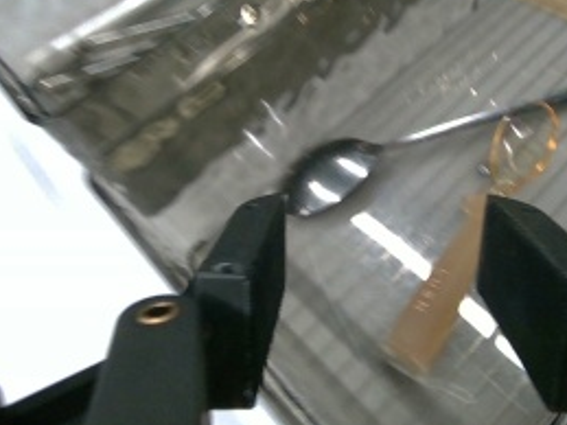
Estimate the camera's range to point 500,176. Answer in cm. Just the number.
Answer:
20.8
What is the depth value of point 371,307 in cm? Just the number.
Answer:
19.5
What's the distance to point 298,316 from the camera position in cm? Just the number.
Answer:
20.2
Does point 73,187 fall at a range of less than 12 cm from the camera?
Answer:
no
Depth to point 333,204, please. Answer in cm. Just the number.
Answer:
22.4
Is point 215,178 less than 40 cm away from where the picture was taken?
Answer:
yes
